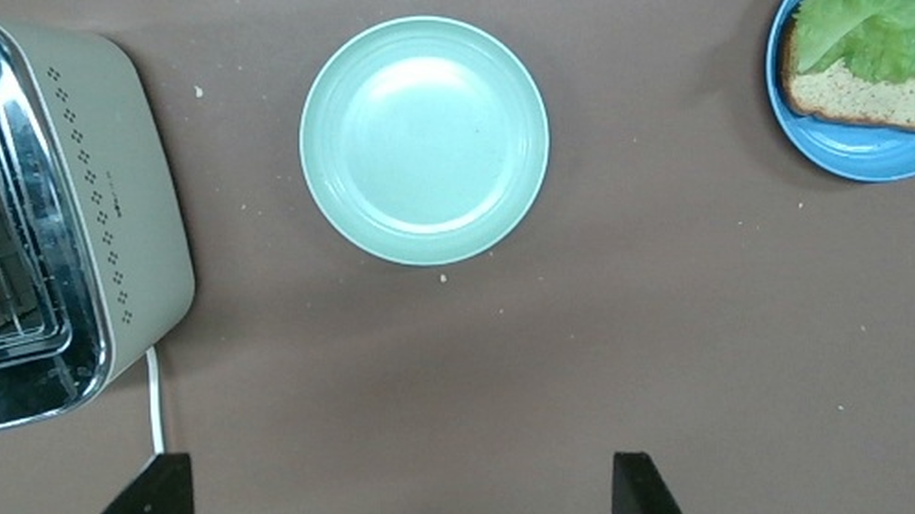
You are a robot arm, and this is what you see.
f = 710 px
How do I get the blue plate at (x=855, y=153) to the location of the mint green plate at (x=427, y=116)? Answer in camera directions: left/right, up/down, forward/back. Give it in millimeters. -> left by 356, up by 29 and back by 8
What is the depth of the blue plate at (x=855, y=153) relative to the toaster, as seen from the camera: farther or closer? -> farther
What horizontal direction, left or right, takes the mint green plate at (x=427, y=116) to the toaster in this picture? -> left
Is the mint green plate at (x=427, y=116) too wide for the fingers, given they open to 100 millimeters? True or false? -> True.
